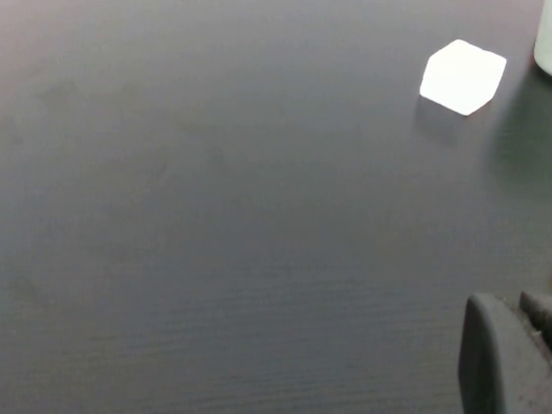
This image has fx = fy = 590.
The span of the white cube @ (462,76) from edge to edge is 48 millimetres.
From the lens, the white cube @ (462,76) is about 361 millimetres away.
